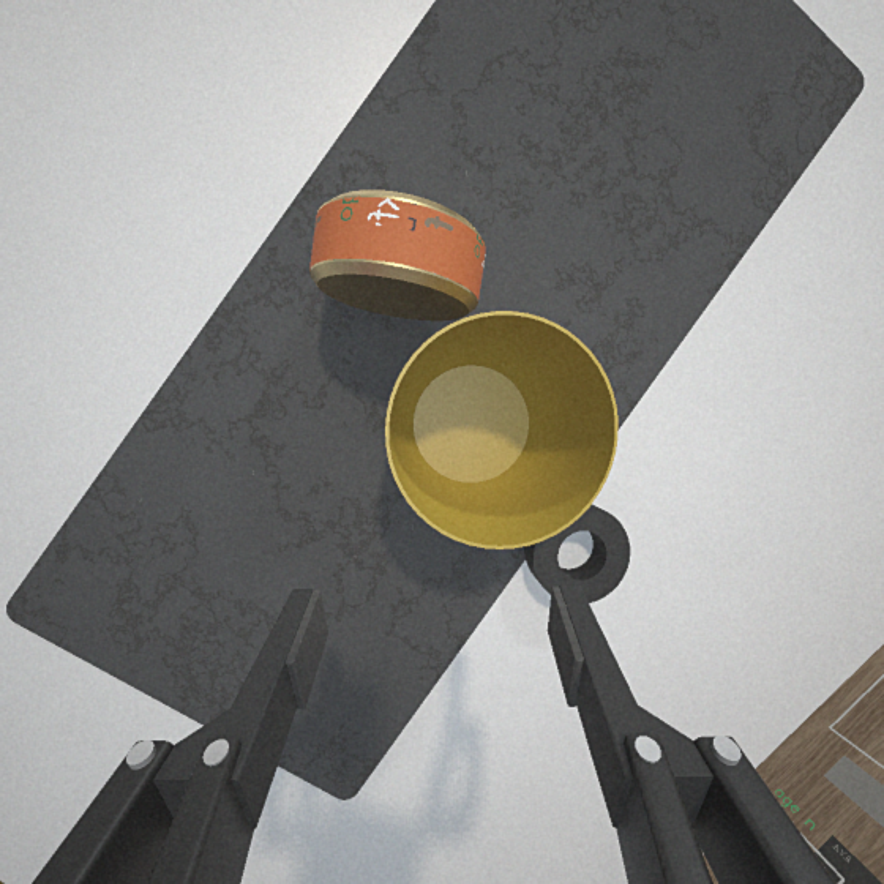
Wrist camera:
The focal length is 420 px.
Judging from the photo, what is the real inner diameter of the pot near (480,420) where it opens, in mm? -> 102
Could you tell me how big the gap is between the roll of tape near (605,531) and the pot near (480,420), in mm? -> 29
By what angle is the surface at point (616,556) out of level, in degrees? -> 0
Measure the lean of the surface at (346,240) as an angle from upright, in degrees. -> 59
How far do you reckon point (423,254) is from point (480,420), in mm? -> 116
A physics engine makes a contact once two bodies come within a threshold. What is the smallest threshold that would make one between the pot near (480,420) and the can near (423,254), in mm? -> 10
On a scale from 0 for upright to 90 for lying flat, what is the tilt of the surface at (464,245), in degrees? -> 47
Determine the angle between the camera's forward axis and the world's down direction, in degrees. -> 8
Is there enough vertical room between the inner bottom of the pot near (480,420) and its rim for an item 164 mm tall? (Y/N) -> N.
